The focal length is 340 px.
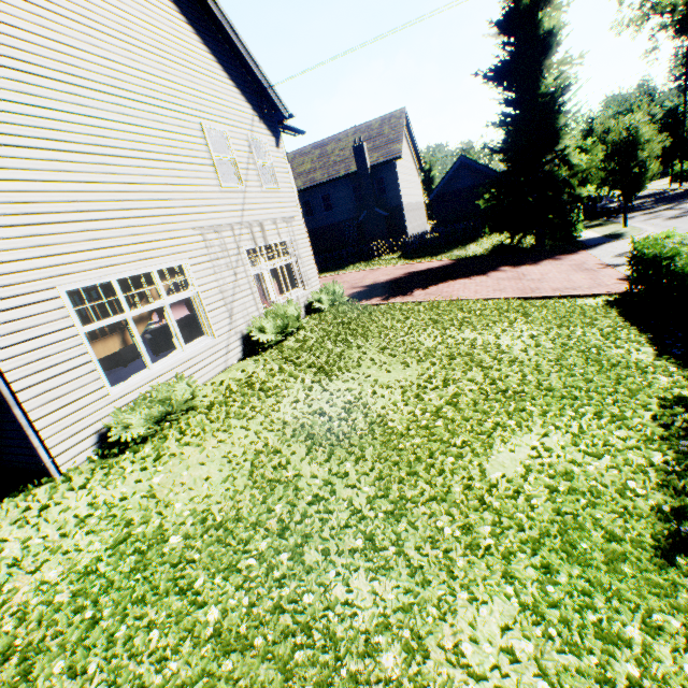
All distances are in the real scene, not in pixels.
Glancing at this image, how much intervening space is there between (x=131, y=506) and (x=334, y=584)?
10.4ft

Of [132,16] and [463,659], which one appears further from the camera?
[132,16]

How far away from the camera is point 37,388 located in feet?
17.5

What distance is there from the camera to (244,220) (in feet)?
33.3

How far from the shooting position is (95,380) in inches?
240

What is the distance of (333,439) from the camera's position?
5758mm

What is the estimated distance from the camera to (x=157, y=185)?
7.62 m

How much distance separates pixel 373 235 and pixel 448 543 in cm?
2838

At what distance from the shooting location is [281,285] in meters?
26.5

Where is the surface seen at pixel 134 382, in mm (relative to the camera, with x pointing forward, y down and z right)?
(6730, 747, -4091)

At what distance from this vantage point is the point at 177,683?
9.45 ft

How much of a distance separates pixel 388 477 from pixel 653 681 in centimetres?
282

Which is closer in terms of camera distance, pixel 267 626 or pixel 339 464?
pixel 267 626

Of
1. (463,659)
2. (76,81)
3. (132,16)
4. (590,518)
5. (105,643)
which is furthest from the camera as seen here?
(132,16)

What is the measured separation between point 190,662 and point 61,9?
397 inches

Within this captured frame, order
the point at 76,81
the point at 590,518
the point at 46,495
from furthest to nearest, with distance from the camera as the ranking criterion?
the point at 76,81 > the point at 46,495 > the point at 590,518

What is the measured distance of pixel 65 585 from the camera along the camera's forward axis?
12.6ft

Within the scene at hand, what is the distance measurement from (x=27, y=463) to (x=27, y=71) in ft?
21.5

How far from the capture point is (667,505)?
3.86m

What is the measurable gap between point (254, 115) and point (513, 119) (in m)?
14.7

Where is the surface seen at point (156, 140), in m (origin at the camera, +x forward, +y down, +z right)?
(7.70, -4.56, -4.20)

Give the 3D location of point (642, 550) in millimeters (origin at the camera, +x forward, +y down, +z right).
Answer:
(3387, 2037, 2937)
